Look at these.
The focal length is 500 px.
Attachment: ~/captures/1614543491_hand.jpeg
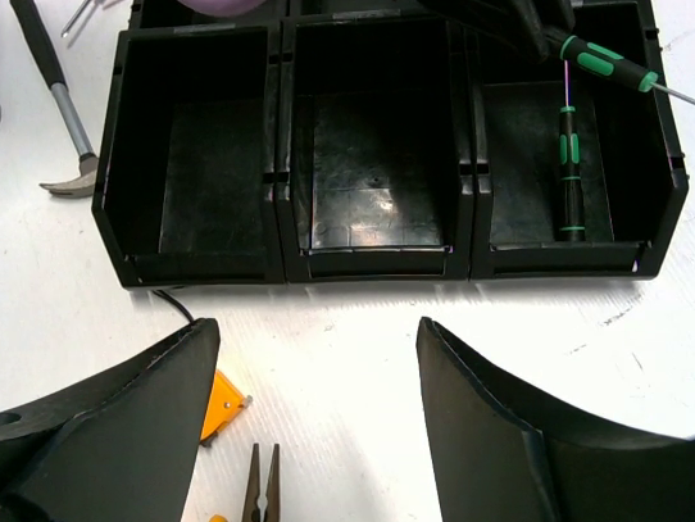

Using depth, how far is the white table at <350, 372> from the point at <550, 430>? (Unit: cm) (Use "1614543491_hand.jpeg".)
Close to 28.3 cm.
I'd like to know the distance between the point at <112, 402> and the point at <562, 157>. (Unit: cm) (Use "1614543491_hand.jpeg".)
That's roughly 34.4 cm.
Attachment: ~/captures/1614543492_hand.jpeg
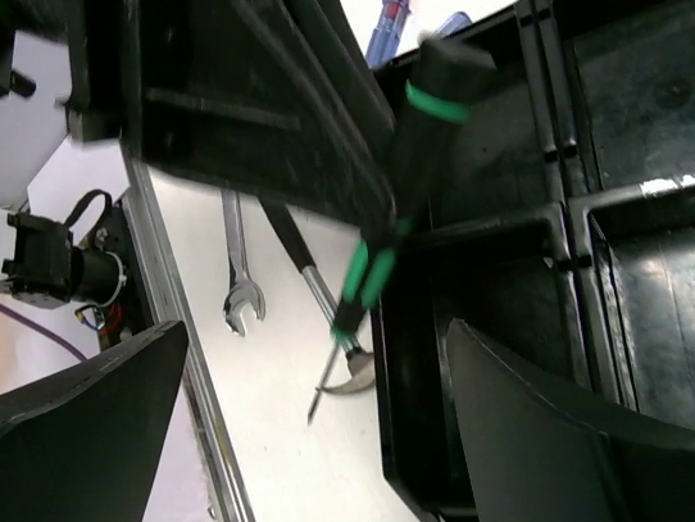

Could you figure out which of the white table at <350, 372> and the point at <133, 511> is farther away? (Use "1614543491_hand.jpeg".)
The white table at <350, 372>, by depth.
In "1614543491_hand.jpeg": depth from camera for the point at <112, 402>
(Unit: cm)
I'd estimate 8.4 cm.
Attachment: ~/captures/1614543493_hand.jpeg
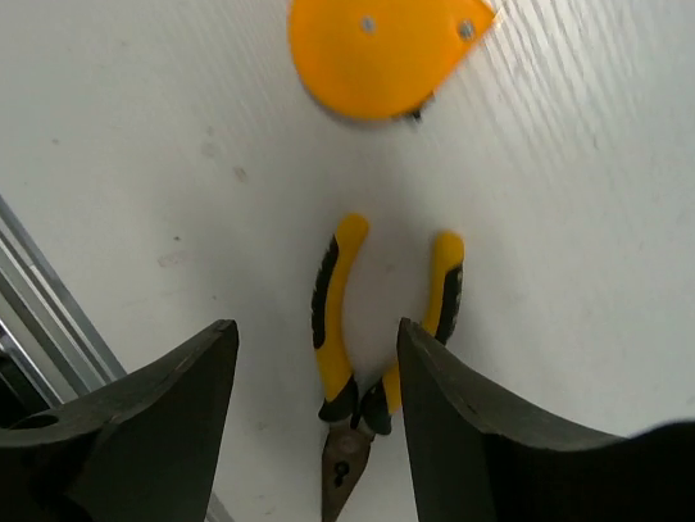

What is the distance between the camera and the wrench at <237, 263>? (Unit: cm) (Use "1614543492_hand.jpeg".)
The wrench at <237, 263> sits about 49.8 cm away.
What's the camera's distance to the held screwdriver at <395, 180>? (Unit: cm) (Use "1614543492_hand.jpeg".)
13.6 cm from the camera.
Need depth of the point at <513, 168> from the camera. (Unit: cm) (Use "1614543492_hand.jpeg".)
36.8 cm.
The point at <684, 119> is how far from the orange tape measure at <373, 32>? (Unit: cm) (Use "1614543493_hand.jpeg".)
~11.0 cm
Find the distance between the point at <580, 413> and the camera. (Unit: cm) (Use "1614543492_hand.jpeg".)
It's about 8.1 cm away.
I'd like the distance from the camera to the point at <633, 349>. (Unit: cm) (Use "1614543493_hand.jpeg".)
Roughly 20.3 cm from the viewpoint.
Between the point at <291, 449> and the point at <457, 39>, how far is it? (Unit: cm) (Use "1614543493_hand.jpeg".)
My estimate is 19.6 cm.
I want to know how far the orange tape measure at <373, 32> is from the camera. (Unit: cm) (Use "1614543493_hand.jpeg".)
It's 16.1 cm away.
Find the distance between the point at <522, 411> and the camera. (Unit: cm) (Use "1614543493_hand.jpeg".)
Looks like 8.3 cm.
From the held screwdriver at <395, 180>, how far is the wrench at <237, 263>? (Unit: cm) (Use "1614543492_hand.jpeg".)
roughly 38.3 cm
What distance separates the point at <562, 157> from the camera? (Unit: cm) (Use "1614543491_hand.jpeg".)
Looks like 35.4 cm.
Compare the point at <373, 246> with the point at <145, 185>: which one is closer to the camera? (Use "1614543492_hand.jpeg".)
The point at <373, 246>.
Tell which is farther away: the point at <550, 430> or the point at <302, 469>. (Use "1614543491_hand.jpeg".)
That's the point at <302, 469>.
